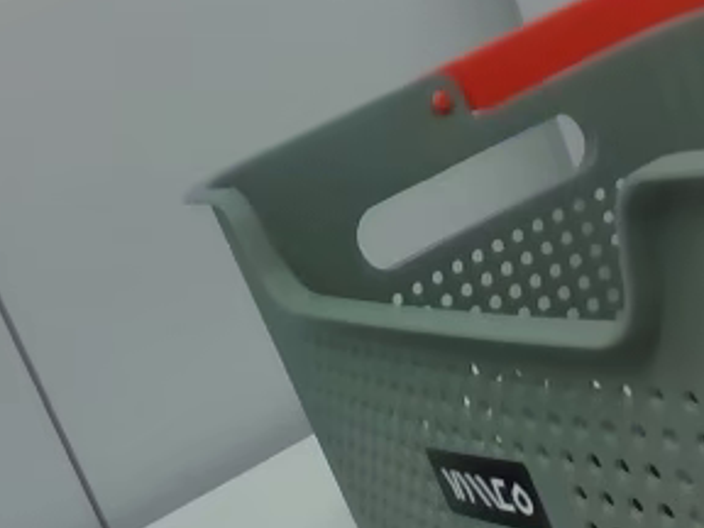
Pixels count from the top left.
### Guess how far pixel (165, 414) is from the lens. I need it in cm. Just the number.
84.2

### Which is further into the scene, pixel (216, 91) or pixel (438, 363)?
pixel (216, 91)

### Quick one: depth of pixel (130, 465), in cm? Just the number.
83.5

### Work out how far pixel (157, 495) is from the camera's viewpoint. I need it in cm. Just the number.
84.4

### how far away is pixel (52, 431) from the camera in this shot
I need it in cm. Just the number.
81.4

### Pixel (414, 25) — depth, in cm? Just the number.
89.1

### How far apart, point to point, are pixel (414, 25) and pixel (216, 91), in cm? Just the number.
13.1

### Measure how far pixel (438, 363) and pixel (130, 465) are from each other. I need it in cm. Just the number.
47.5

